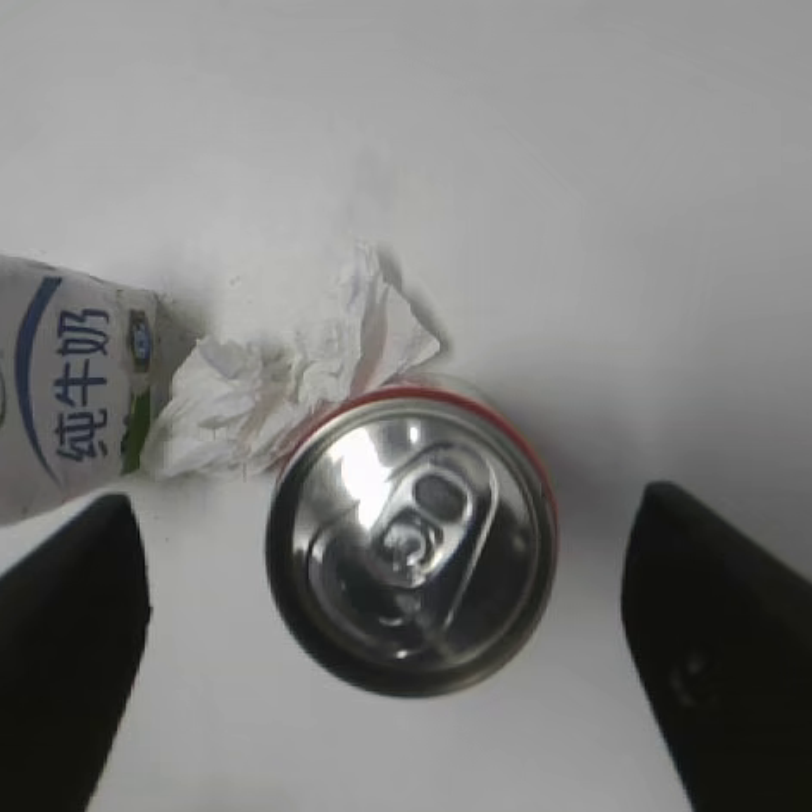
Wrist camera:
Along the approach vector, what's the offset from the TCP to the cola, in cm? Digits only.
3

Gripper aimed at the cola, within 3cm?
Yes

